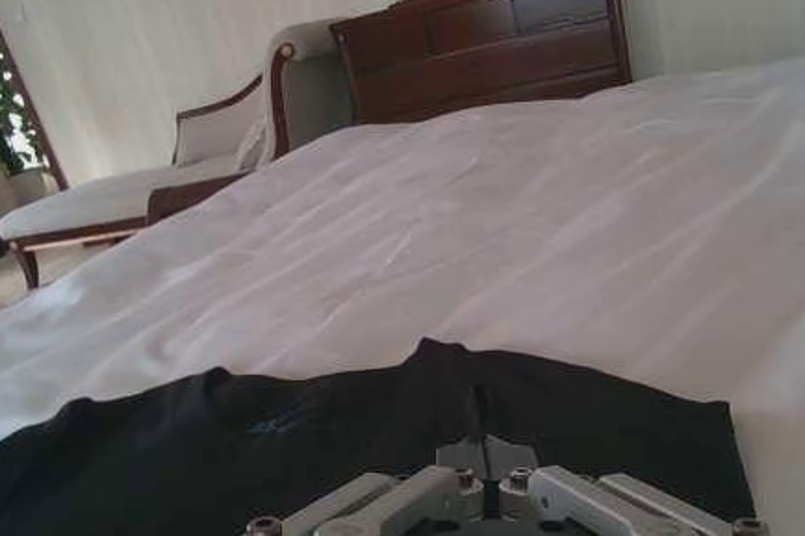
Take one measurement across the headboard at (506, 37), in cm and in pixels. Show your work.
Physical size ~ 111.8 cm
Opposite edges: (343, 62), (622, 20)
Size in pixels = sqrt((622 - 343)**2 + (62 - 20)**2) = 282 px
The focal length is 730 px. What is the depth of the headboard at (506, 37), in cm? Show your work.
Distance from the camera = focal length * physical size / size in pixels = 730 * 111.8 / 282 = 289.4 cm
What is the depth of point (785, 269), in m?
0.484
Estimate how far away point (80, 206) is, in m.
3.369
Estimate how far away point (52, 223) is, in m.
3.411
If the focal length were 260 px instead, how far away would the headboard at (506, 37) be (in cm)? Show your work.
Distance from the camera = focal length * physical size / size in pixels = 260 * 111.8 / 282 = 103.1 cm
